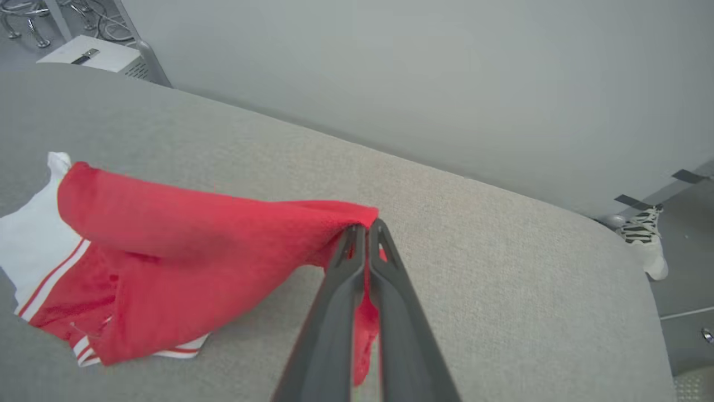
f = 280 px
From the viewpoint of this photo, the point at (583, 221) is 0.40 m away.
The distance between the lens and the point at (264, 85) is 0.64 m.
The range from the camera to the point at (293, 176) is 0.36 m.
The estimated depth of the point at (449, 350) from the camera is 0.26 m.
In this image, the depth of the point at (468, 298) is roughly 0.29 m.
Looking through the camera, the point at (210, 384) is about 0.23 m away.
